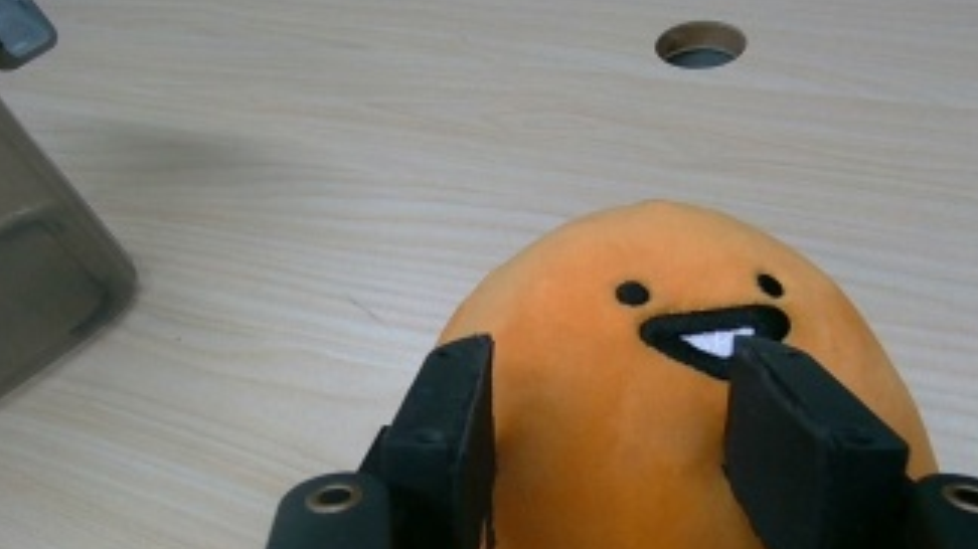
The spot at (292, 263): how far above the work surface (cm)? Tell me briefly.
It's 0.0cm up.
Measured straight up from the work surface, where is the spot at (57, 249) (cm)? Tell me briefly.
It's 4.2cm up.
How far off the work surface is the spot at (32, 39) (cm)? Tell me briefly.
It's 10.4cm up.
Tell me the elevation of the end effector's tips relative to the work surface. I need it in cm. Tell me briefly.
The drop is 10.8cm.
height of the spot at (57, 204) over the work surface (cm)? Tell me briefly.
It's 5.6cm up.
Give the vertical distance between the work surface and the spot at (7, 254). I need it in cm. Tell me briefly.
It's 5.3cm up.
